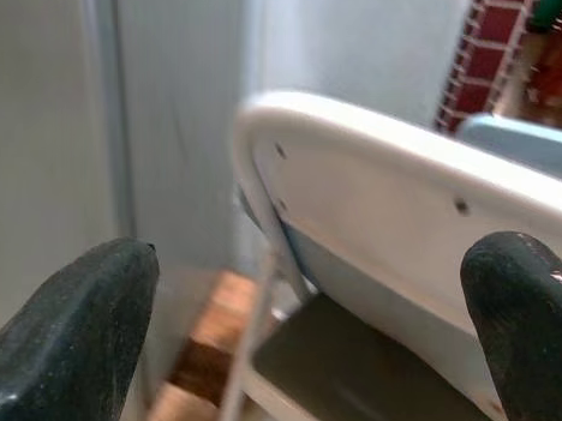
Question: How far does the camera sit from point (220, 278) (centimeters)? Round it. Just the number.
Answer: 91

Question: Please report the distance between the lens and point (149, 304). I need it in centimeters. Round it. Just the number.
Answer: 10

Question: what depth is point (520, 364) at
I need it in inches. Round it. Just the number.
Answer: 3

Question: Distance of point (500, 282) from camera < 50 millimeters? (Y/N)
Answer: N

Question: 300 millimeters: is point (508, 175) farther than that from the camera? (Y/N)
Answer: N

